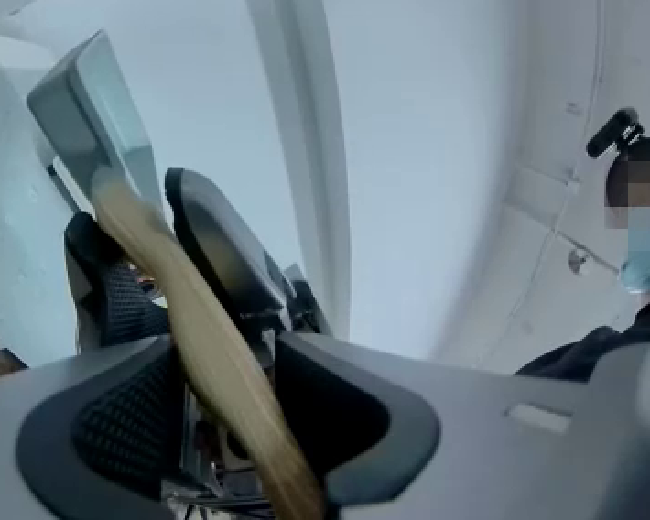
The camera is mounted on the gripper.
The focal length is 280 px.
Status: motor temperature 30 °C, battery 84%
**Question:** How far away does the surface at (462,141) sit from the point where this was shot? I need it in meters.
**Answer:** About 1.297 m.

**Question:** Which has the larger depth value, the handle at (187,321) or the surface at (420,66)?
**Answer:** The surface at (420,66).

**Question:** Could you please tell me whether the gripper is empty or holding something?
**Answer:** Holding something

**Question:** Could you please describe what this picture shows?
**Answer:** A close-up view from a gripper with dark, textured fingers around a long, light wooden piece, with a grey block-shaped object near its far end, pale surfaces behind and a person partly visible at the right edge.

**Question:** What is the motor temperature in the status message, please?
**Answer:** 30 °C

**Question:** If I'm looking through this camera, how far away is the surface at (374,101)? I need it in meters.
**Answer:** About 0.840 m.

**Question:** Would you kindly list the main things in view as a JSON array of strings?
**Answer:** ["robot gripper", "long wooden piece", "grey block-shaped object", "person", "white wall-like surfaces"]

